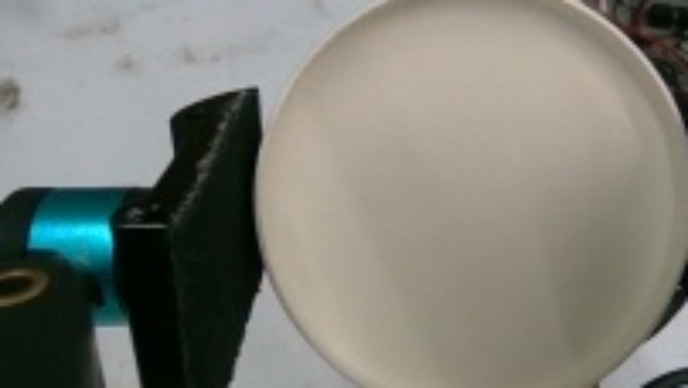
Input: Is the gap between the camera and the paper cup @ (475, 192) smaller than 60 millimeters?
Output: No.
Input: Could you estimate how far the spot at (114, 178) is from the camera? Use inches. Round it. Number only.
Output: 17
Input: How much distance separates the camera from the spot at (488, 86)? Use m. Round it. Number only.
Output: 0.10
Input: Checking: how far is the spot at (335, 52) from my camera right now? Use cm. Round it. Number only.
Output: 10
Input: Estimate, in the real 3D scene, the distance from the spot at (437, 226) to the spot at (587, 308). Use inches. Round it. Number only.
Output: 1
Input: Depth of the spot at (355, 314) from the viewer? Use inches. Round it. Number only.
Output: 4
